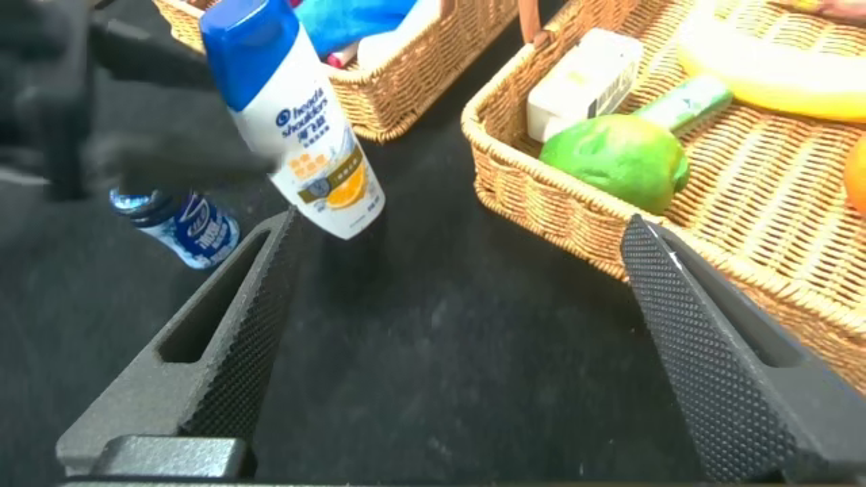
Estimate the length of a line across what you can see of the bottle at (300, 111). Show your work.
Actual size ≈ 5.5 cm
Edges: (245, 139), (335, 94)
Size in the image = sqrt((335 - 245)^2 + (139 - 94)^2) = 101 px
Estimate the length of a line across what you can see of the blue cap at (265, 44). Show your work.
Actual size ≈ 4.4 cm
Edges: (209, 63), (296, 34)
Size in the image = sqrt((296 - 209)^2 + (63 - 34)^2) = 92 px
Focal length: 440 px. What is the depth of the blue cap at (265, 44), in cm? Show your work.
Depth = focal length * actual size / size in the image = 440 * 4.4 / 92 = 21.0 cm
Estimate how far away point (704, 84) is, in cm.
28.9
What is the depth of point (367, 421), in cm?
25.6
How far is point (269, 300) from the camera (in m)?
0.099
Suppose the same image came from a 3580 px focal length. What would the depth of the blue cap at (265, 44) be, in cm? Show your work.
Depth = focal length * actual size / size in the image = 3580 * 4.4 / 92 = 171.2 cm
